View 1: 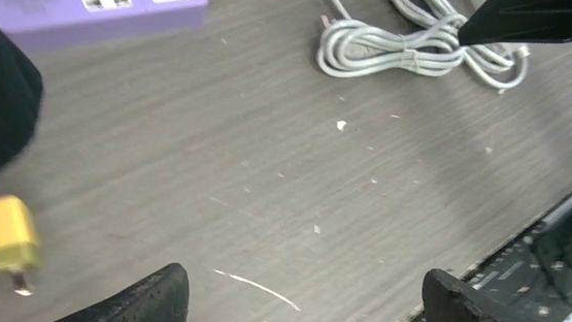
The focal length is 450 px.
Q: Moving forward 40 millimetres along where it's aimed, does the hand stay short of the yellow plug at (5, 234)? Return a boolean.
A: true
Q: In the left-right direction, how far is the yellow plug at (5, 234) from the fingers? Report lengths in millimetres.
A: left 187 millimetres
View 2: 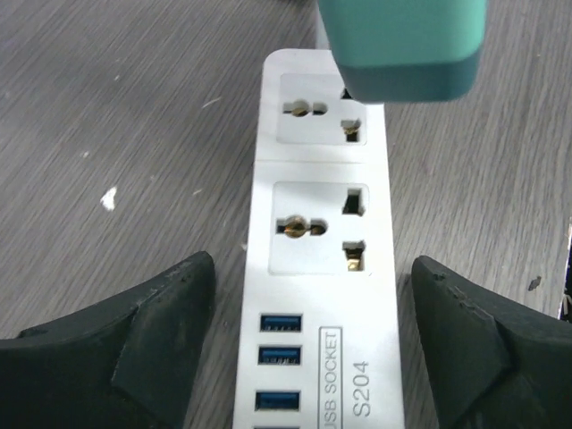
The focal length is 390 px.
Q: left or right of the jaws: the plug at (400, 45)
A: right
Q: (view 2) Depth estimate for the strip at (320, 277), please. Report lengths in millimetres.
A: 124 millimetres
